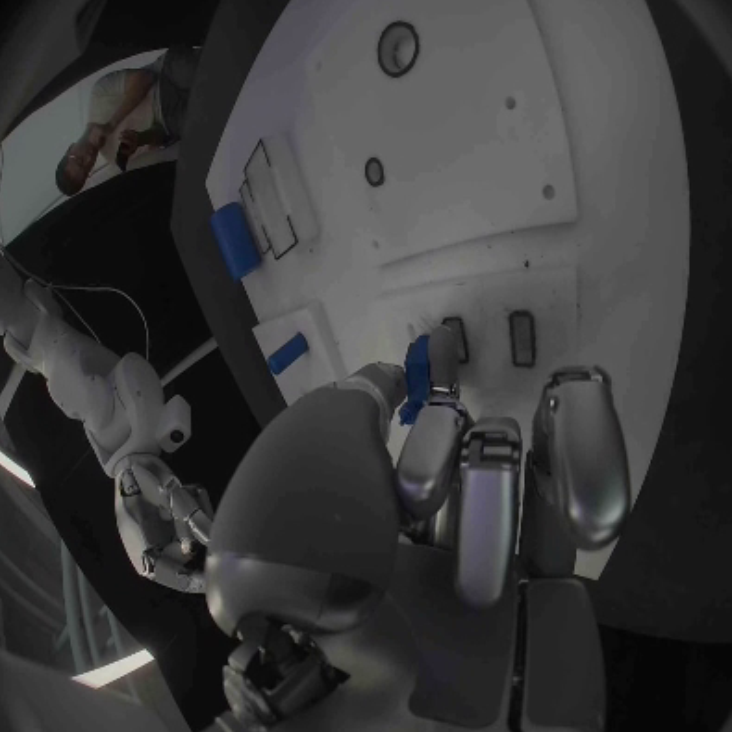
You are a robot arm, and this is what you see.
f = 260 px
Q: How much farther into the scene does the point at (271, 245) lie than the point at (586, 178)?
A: 13.0 centimeters
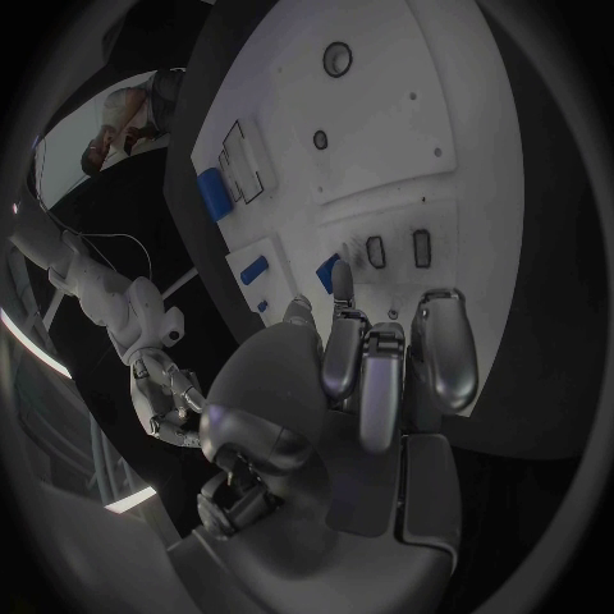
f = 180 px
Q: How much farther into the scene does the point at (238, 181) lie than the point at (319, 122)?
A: 7.2 centimeters
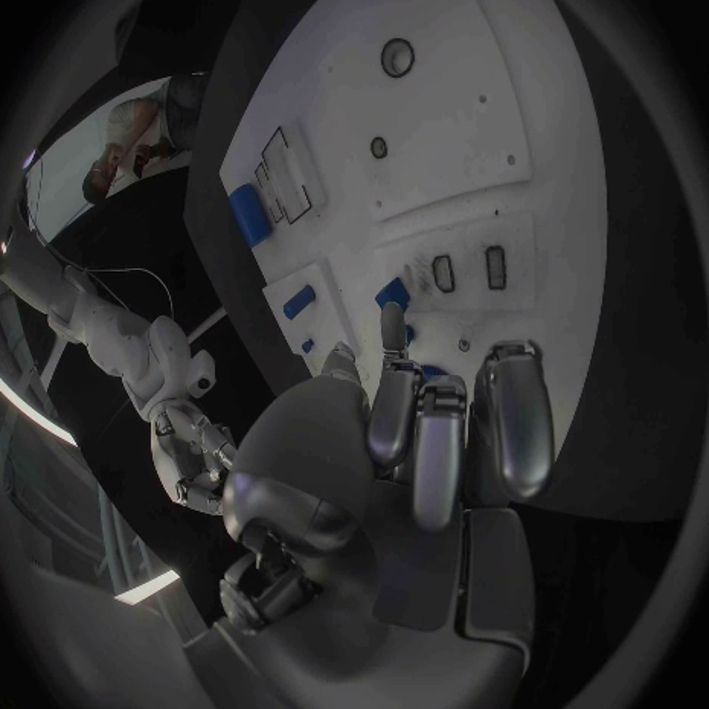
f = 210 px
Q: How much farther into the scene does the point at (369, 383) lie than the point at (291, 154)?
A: 14.7 centimeters
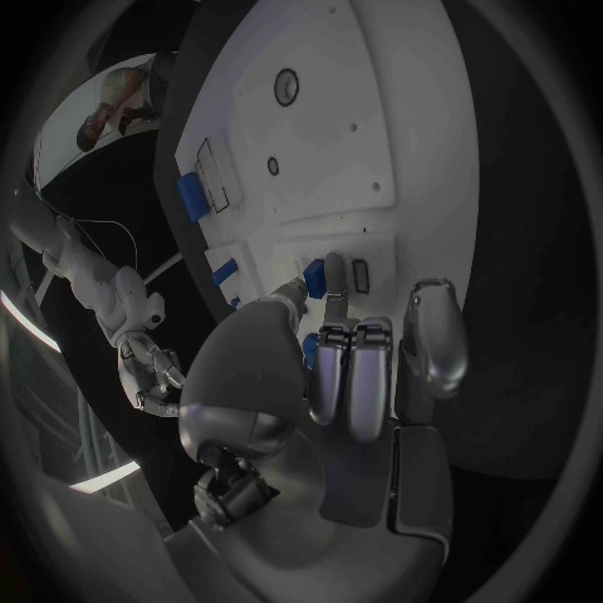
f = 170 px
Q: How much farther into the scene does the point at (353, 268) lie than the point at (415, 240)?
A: 3.2 centimeters
